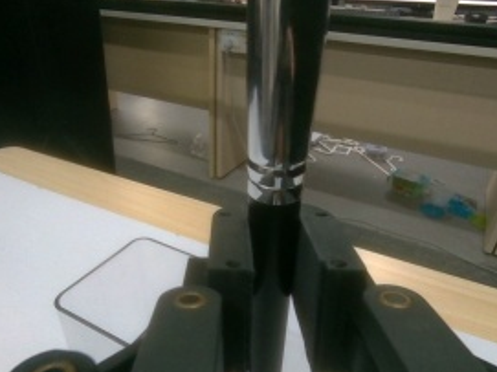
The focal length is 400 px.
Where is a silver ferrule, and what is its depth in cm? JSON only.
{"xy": [288, 11], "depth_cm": 6.0}
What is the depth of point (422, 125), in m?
1.369
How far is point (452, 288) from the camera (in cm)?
36.6
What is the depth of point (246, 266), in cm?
7.2
